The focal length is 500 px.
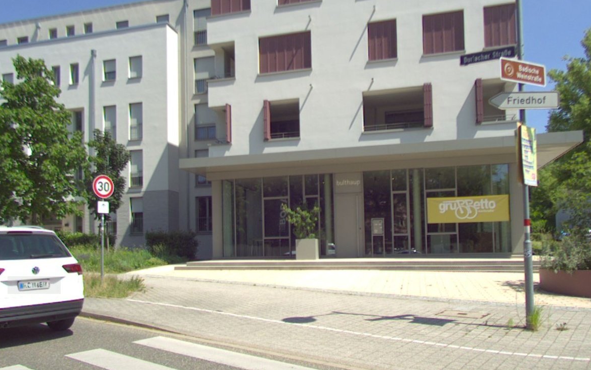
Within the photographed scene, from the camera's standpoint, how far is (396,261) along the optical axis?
1773 cm

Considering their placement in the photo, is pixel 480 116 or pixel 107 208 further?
pixel 107 208

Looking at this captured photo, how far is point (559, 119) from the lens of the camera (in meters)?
35.1

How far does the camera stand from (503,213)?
64.6ft

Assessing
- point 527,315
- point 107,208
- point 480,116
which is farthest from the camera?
point 107,208

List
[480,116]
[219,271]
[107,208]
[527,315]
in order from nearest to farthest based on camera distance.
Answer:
[527,315]
[219,271]
[480,116]
[107,208]

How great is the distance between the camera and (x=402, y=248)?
20.4m

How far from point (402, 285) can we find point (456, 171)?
8.29 meters

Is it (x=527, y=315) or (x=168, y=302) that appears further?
(x=168, y=302)

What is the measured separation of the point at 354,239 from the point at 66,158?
448 inches

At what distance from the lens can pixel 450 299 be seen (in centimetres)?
1083

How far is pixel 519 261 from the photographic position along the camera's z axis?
54.6 feet

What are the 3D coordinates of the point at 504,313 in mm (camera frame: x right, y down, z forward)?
(3594, 2157, 8724)

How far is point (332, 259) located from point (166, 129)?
1487 cm

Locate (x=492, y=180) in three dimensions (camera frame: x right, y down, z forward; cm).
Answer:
(909, -19, 2391)

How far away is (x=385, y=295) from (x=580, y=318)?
4.30 meters

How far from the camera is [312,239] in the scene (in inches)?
783

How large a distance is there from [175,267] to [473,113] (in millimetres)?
13475

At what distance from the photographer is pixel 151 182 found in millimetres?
30437

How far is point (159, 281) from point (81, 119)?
804 inches

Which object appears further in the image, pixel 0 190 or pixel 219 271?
pixel 219 271

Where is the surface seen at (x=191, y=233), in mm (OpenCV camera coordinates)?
(-5446, 2478, 25963)

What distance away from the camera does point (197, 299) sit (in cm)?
1117
